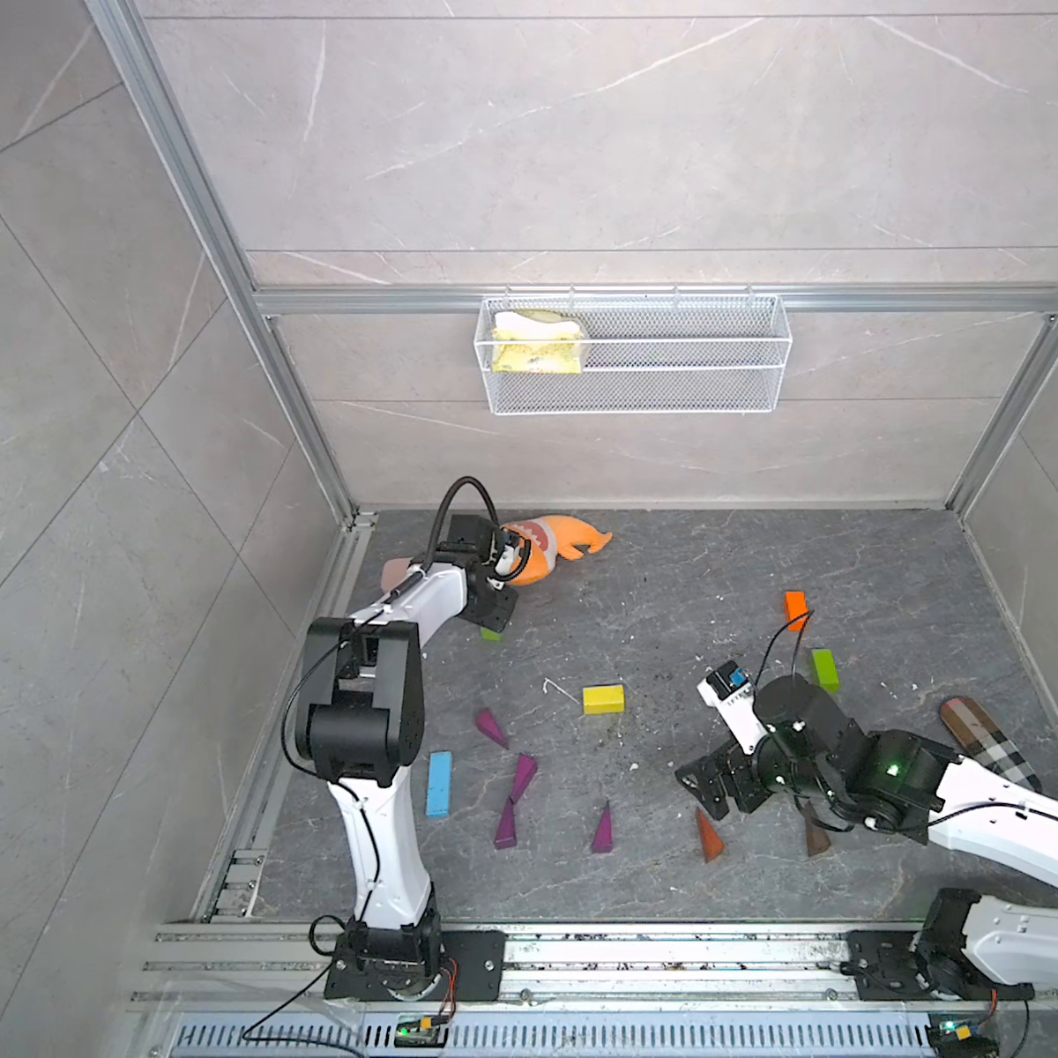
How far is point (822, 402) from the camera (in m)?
1.10
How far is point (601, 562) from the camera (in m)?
1.15
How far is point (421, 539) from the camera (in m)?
1.19
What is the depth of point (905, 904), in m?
0.80
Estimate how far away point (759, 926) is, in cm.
78.6
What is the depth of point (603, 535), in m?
1.17
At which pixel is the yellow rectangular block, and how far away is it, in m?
(612, 700), 0.951 m
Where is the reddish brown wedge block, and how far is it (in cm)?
(712, 844), 82.4 cm
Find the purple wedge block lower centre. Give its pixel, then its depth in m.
(604, 836), 0.832 m
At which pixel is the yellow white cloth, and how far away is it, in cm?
(525, 341), 88.4 cm
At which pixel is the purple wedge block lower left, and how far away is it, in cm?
(506, 837), 82.7 cm
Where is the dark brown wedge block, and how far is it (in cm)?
(818, 838), 82.0 cm
